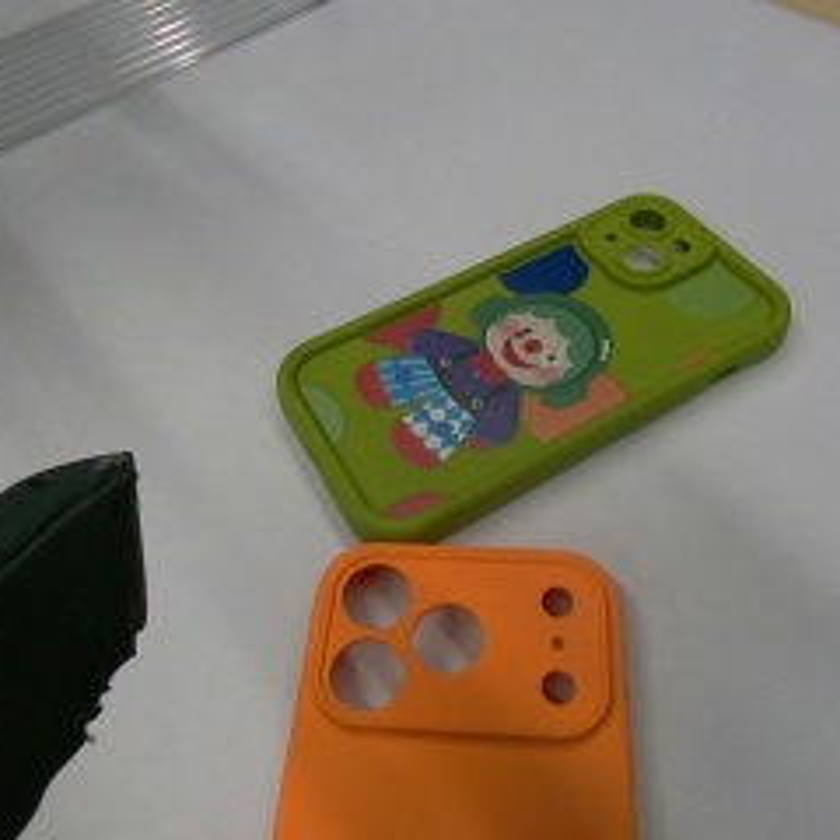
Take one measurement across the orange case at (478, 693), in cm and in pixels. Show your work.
True span ≈ 7.3 cm
Endpoints: (299, 693), (624, 693)
Span in the image = 624 - 299 = 325 px
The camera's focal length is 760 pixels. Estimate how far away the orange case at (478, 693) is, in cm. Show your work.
Distance from the camera = focal length × true span / span in the image = 760 × 7.3 / 325 = 17.1 cm
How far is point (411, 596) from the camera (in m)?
0.18
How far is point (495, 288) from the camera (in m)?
0.24
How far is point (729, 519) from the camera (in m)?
0.20
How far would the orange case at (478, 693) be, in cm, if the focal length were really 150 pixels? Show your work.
Distance from the camera = focal length × true span / span in the image = 150 × 7.3 / 325 = 3.4 cm
